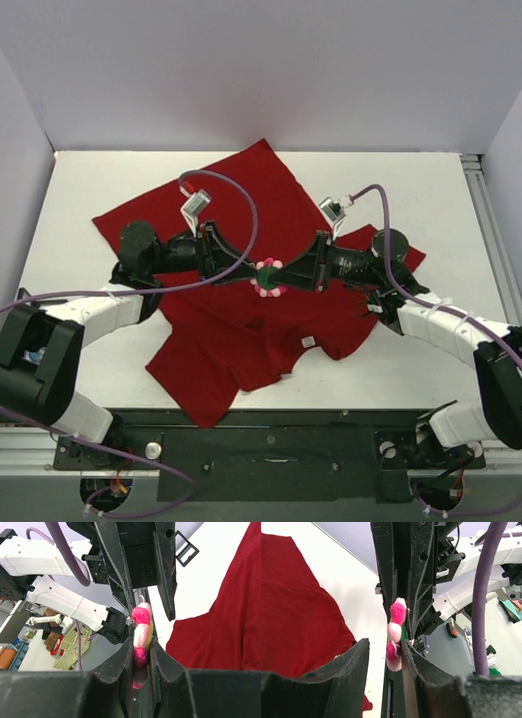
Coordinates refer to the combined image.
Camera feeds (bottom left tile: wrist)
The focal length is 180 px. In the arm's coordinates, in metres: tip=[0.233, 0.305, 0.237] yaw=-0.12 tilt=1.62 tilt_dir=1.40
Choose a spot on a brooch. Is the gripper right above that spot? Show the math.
Brooch: at (141, 630)
Going straight down, the gripper lands at: (254, 703)
Offset right in the picture ≈ 0.022 m, after correcting for the viewing angle (in raw pixels, the point is left of the landing spot)
Offset up in the picture ≈ -0.012 m, after correcting for the viewing angle (in raw pixels, the point is above the landing spot)
Picture right, in the arm's axes = (cos(yaw), sin(yaw)) = (cos(-0.12), sin(-0.12)) = (0.993, -0.120)
Picture up, in the arm's axes = (-sin(yaw), cos(yaw)) = (0.120, 0.993)
Move = offset right · picture right + offset up · picture up = 0.022 · (0.993, -0.120) + (-0.012) · (0.120, 0.993) = (0.020, -0.015) m
Target = tip + move = (0.233, 0.305) + (0.020, -0.015) = (0.253, 0.290) m
Distance to move = √(0.020² + (-0.015)²) = 0.025 m
Lined up (within 0.02 m)? 0.025 ≥ 0.02, so no
